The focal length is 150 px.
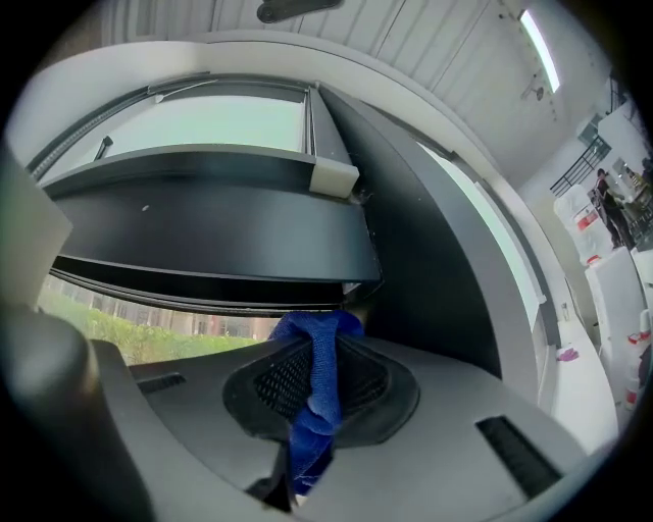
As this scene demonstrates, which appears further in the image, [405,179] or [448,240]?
[405,179]

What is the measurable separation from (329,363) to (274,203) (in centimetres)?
11.8

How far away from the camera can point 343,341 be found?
0.097m

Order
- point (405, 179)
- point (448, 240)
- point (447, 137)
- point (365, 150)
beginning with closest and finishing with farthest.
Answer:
1. point (448, 240)
2. point (405, 179)
3. point (365, 150)
4. point (447, 137)

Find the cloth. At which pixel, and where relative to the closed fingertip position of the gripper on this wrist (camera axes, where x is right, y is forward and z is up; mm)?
(318,377), offset (2, -11, -37)

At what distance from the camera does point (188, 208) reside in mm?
75

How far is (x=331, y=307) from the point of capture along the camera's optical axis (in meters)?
0.140

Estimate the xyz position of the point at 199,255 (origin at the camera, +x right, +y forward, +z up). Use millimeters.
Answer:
(-66, 67, 0)

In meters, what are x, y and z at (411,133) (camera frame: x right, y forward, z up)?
(0.851, 1.176, 1.218)

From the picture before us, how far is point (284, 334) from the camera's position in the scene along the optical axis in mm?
101

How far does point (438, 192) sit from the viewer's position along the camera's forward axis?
0.072 metres

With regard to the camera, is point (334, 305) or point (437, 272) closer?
point (437, 272)

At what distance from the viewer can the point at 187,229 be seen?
0.231ft

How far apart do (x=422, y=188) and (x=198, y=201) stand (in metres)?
0.136

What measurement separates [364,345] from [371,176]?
0.397ft

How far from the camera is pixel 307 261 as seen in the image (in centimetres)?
8.4

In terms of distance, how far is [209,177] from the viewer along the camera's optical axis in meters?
0.090
